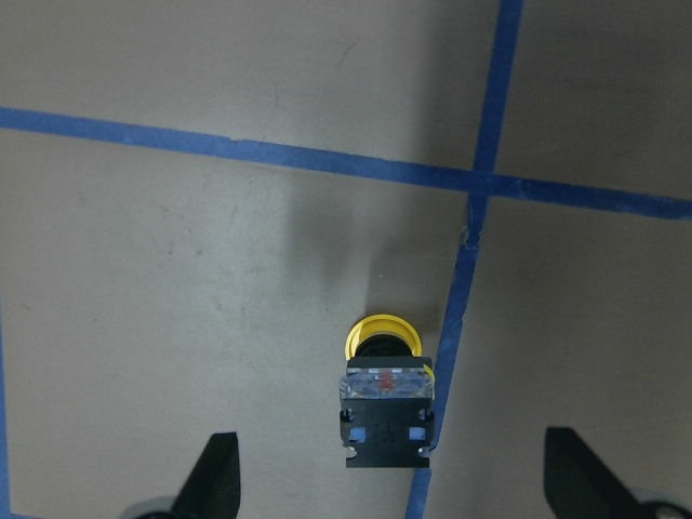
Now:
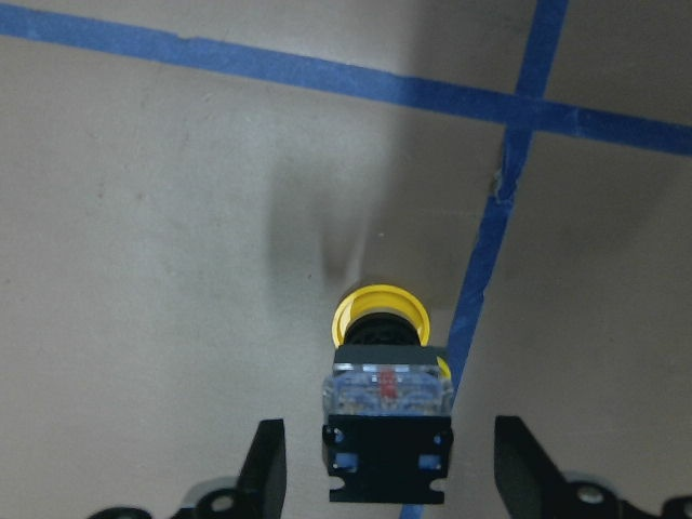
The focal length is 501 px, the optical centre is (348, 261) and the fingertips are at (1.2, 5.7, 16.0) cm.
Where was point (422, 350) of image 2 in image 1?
[412, 358]
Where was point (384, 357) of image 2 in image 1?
[384, 363]
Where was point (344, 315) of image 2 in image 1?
[354, 338]
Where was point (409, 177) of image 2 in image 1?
[399, 232]
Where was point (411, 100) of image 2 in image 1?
[398, 177]
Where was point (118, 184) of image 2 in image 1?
[183, 244]
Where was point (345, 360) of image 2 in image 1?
[355, 365]
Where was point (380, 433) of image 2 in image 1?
[379, 411]
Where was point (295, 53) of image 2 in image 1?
[313, 148]
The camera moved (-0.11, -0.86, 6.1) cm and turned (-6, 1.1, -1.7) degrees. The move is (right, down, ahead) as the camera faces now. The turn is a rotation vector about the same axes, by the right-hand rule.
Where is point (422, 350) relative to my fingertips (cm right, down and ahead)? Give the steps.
In image 1: (412, 358)
Lens distortion: small
Corrected for the turn = (412, 358) rotated by (6, -1.1, 1.7) degrees = (399, 306)
Shift in y = 306 - 350 = -44 px
Pixels from centre = 306 - 261 = 45 px
Depth = (focal length * move down - pixels from centre * move ahead) / shift = (501 * (-0.86) - 45 * 6.1) / (-44) = (-430.86 - 274.5) / (-44) = -705.36 / (-44) = 16.0 cm
Right of the camera = (x - centre x) * depth / focal length = (422 - 348) * 16.0 / 501 = 2.4 cm
Down from the camera = (y - centre y) * depth / focal length = (350 - 261) * 16.0 / 501 = 2.8 cm
Offset = (right, down, depth) - fingertips = (2.4, 2.8, 16.0) - (1.2, 5.7, 16.0) = (1.2, -2.9, 0.0) cm
Between the fingers? no
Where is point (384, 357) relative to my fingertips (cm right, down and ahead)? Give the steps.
In image 1: (384, 363)
Lens distortion: small
Corrected for the turn = (384, 363) rotated by (6, -1.1, 1.7) degrees = (372, 310)
Shift in y = 310 - 357 = -47 px
Pixels from centre = 310 - 261 = 49 px
Depth = (focal length * move down - pixels from centre * move ahead) / shift = (501 * (-0.86) - 49 * 6.1) / (-47) = (-430.86 - 298.9) / (-47) = -729.76 / (-47) = 15.5 cm
Right of the camera = (x - centre x) * depth / focal length = (384 - 348) * 15.5 / 501 = 1.1 cm
Down from the camera = (y - centre y) * depth / focal length = (357 - 261) * 15.5 / 501 = 3.0 cm
Offset = (right, down, depth) - fingertips = (1.1, 3.0, 15.5) - (1.2, 5.7, 16.0) = (-0.1, -2.7, -0.5) cm
Between the fingers? no
